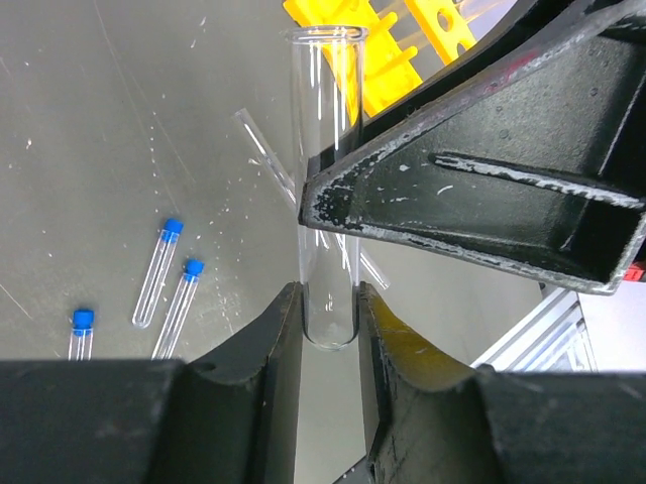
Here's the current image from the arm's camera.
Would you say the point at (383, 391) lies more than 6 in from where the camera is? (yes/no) No
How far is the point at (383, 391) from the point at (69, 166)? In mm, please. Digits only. 292
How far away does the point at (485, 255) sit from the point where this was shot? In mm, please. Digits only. 102
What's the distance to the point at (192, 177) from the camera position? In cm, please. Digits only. 32.0
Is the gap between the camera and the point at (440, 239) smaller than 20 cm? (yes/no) Yes
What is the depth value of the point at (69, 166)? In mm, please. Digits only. 278
